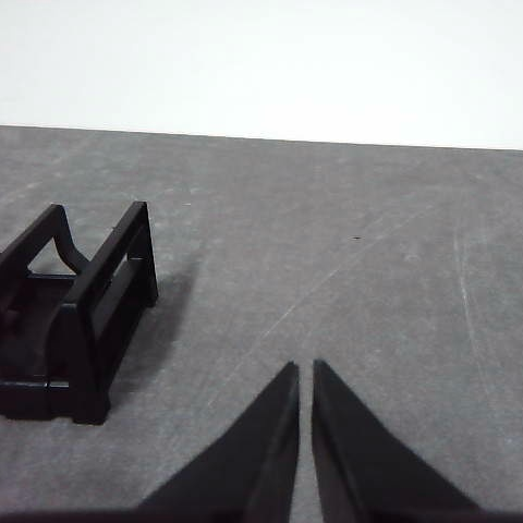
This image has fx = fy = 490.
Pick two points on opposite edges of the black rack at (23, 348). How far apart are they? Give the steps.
True span ≈ 13.1 cm
Opposite edges: (52, 205), (52, 417)
Span in the image = 417 - 205 = 212 px
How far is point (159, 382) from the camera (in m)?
0.292
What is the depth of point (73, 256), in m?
0.331
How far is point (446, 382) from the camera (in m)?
0.305
